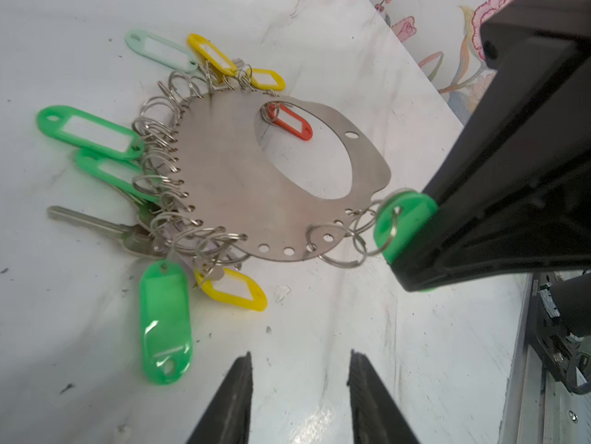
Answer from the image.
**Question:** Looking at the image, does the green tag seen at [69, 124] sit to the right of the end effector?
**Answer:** no

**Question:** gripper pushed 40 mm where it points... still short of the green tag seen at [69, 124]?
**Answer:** yes

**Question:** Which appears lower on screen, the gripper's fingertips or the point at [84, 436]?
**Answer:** the point at [84, 436]

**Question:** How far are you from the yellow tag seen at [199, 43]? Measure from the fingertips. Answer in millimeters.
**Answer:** 239

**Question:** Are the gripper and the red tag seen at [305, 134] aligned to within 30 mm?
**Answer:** yes

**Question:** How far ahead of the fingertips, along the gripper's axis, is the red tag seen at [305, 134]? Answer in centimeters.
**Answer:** 21.3

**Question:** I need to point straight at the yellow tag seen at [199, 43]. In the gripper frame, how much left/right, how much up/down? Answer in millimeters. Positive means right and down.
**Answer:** (-79, -82)

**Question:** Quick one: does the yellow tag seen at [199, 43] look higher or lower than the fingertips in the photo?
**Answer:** higher

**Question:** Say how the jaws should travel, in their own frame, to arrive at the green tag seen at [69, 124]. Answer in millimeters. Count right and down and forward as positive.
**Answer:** (-120, -49, 99)

